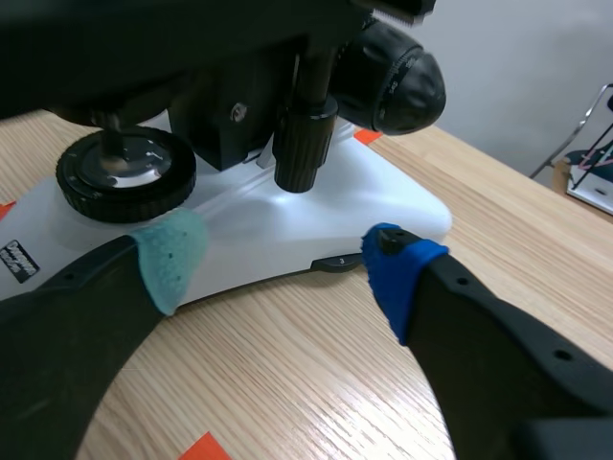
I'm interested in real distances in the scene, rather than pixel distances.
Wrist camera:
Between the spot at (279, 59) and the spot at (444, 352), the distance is 154 millimeters.
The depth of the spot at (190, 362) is 212 millimeters.
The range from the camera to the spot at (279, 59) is 186 millimeters.
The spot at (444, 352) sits 98 millimeters from the camera.
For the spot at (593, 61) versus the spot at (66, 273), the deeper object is the spot at (593, 61).
